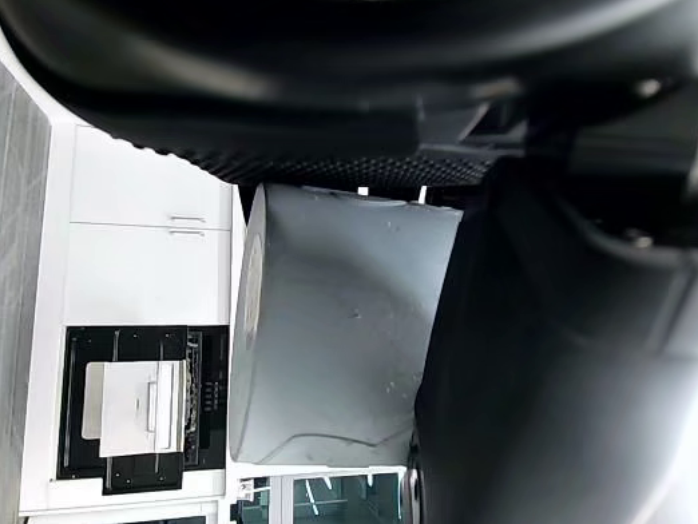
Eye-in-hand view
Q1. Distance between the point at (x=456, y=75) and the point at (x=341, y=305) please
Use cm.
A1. 4.4 cm

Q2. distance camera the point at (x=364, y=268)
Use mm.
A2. 78 mm

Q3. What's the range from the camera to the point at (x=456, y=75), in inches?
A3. 1.8 in

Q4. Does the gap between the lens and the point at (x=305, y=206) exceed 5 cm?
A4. yes

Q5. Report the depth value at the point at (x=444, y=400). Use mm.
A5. 60 mm

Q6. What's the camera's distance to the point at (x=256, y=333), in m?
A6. 0.075 m

